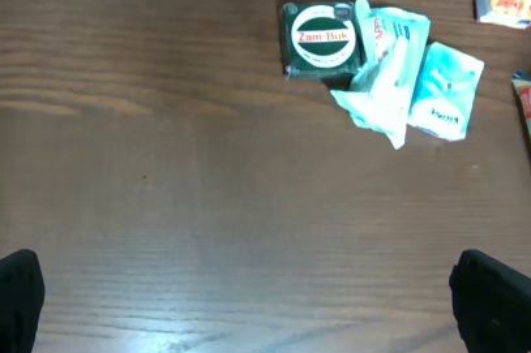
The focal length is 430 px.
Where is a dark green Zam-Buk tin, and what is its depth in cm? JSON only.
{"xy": [322, 52], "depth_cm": 36.0}
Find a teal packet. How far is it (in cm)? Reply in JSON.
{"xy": [450, 77], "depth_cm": 36.3}
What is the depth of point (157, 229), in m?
0.348
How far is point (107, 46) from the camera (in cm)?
36.8
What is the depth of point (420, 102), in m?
0.356
